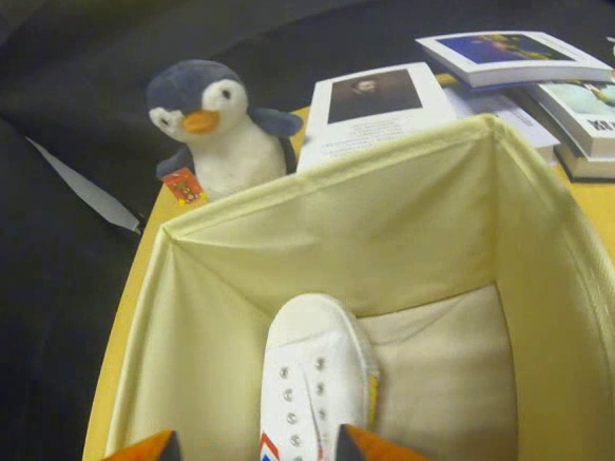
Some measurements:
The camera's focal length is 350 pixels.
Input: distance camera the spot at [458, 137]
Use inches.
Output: The distance from the camera to the spot at [458, 137] is 5.8 inches.
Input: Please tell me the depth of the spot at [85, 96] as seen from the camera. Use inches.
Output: Looking through the camera, the spot at [85, 96] is about 24.7 inches away.
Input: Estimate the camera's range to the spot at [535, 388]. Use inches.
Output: The range from the camera to the spot at [535, 388] is 5.7 inches.
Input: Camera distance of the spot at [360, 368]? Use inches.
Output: The estimated depth of the spot at [360, 368] from the camera is 7.4 inches.
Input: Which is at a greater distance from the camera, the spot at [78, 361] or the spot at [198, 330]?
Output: Between the spot at [78, 361] and the spot at [198, 330], the more distant from the lens is the spot at [78, 361].
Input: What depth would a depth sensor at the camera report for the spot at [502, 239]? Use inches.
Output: Measured from the camera, the spot at [502, 239] is 7.4 inches away.
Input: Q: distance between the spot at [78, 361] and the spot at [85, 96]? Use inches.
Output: The distance from the spot at [78, 361] to the spot at [85, 96] is 29.6 inches.
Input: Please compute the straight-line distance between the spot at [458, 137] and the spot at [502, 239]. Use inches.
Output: The distance of the spot at [458, 137] from the spot at [502, 239] is about 3.2 inches.
